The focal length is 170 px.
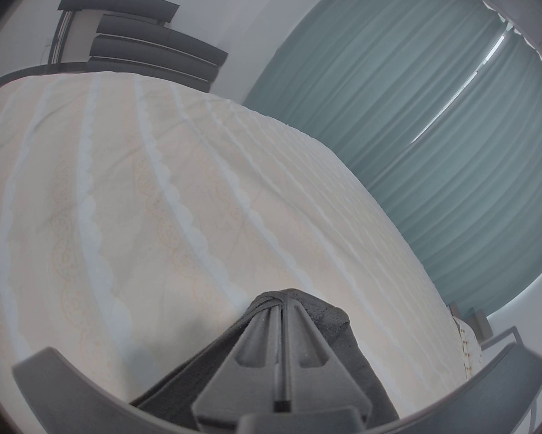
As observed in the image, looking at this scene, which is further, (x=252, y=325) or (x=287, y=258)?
(x=287, y=258)

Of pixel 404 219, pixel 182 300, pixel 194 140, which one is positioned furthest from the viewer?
pixel 404 219

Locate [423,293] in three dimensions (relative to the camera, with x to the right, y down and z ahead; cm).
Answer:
(55.5, 28.4, 43.4)

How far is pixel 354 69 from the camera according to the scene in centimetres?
100.1

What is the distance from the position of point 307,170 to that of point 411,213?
1.119 m

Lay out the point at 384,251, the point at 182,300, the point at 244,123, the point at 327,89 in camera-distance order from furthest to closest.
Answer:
1. the point at 327,89
2. the point at 384,251
3. the point at 244,123
4. the point at 182,300

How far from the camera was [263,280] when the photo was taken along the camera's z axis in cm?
13.7

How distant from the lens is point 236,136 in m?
0.285

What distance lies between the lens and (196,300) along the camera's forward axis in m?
0.096

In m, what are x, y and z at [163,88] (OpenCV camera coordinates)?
(-0.208, -0.243, 0.236)

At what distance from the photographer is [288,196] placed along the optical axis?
0.820ft

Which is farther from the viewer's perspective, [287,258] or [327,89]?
[327,89]

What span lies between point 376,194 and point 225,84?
186.2 cm

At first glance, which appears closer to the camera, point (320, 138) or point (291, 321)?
point (291, 321)

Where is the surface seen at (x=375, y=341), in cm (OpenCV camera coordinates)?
(12.8, 15.7, 15.6)

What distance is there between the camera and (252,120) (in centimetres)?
40.6

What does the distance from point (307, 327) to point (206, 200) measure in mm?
142

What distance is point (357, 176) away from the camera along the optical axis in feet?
3.950

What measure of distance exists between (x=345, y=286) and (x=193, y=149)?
0.261 meters

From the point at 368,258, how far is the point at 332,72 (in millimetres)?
1613

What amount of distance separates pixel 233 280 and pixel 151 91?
0.331 m

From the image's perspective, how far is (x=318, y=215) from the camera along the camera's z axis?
0.888ft

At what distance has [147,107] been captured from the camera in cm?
18.0
